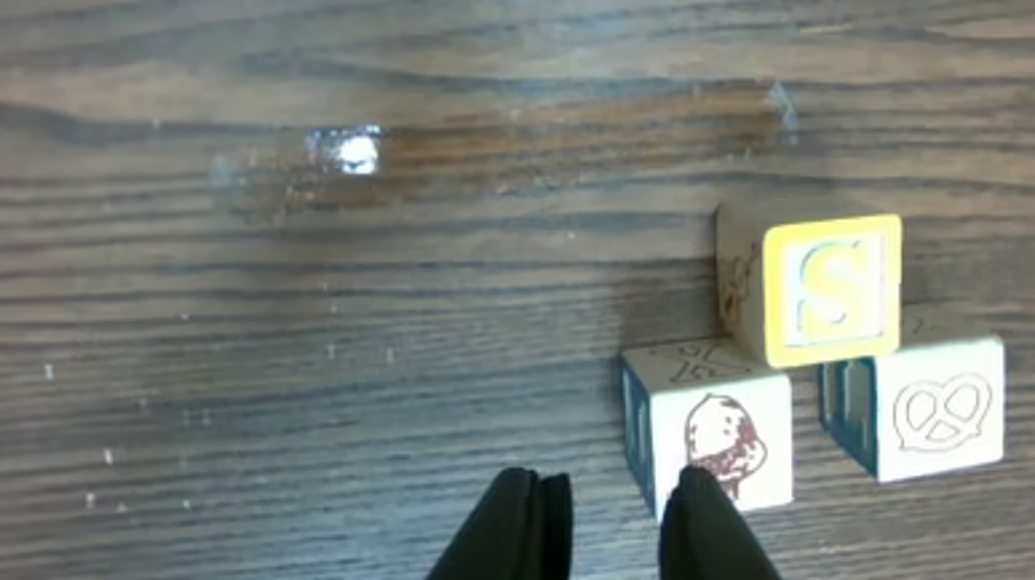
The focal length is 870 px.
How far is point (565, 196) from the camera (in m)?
0.198
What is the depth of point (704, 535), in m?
0.074
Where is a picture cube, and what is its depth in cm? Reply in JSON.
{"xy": [806, 249], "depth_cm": 17.7}
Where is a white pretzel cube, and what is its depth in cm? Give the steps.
Pixel: (913, 404)
Opposite edges: (822, 392), (1004, 392)
Apparent size = 1004 − 822 = 182 px
Physical size ≈ 4.0 cm
Depth = focal length × physical size ÷ apparent size = 870 × 4.0 ÷ 182 = 19.1 cm
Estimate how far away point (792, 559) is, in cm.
22.3
